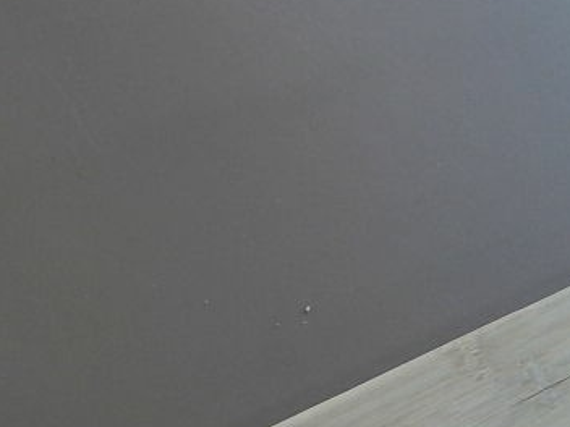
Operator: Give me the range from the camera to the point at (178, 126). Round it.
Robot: The depth of the point at (178, 126) is 35 centimetres.
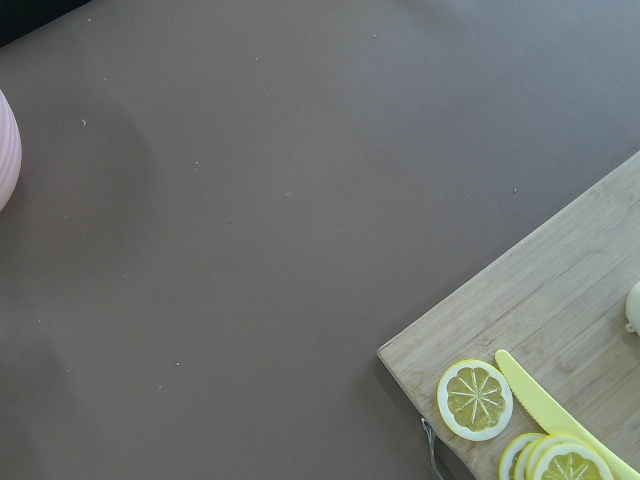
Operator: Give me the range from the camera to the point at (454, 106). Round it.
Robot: The depth of the point at (454, 106) is 46 centimetres.
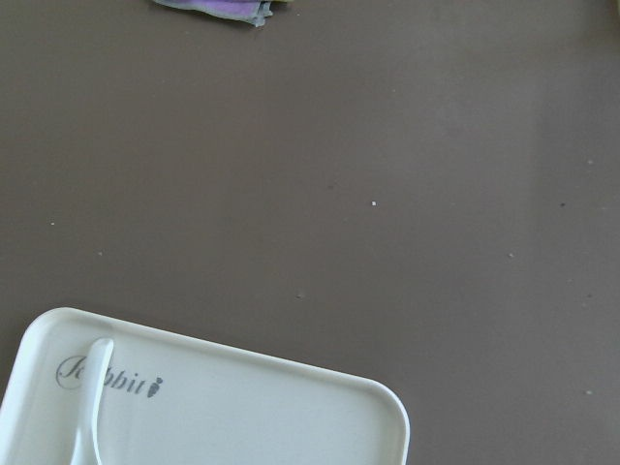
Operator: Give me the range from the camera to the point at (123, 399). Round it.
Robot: The depth of the point at (123, 399) is 35 centimetres.
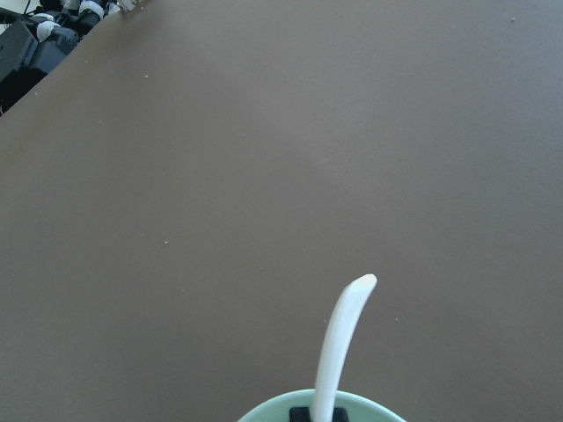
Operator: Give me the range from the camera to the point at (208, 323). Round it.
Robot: The depth of the point at (208, 323) is 30 centimetres.
